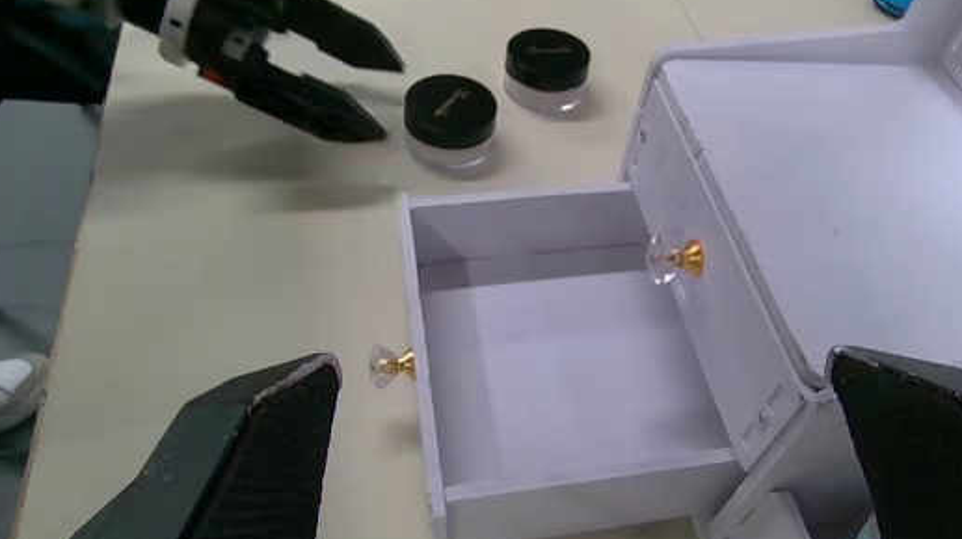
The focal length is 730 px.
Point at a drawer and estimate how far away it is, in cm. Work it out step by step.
Position in the image: (568, 411)
Opposite edges: (530, 194), (586, 527)
Size in the image = √((586 − 530)² + (527 − 194)²) = 338 px
True size ≈ 14.3 cm
Distance from the camera = focal length × true size ÷ size in the image = 730 × 14.3 ÷ 338 = 30.9 cm
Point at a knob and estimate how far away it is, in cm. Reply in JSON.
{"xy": [663, 259], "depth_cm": 26.4}
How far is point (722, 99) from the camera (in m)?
0.28
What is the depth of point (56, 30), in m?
0.84
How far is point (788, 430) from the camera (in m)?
0.21
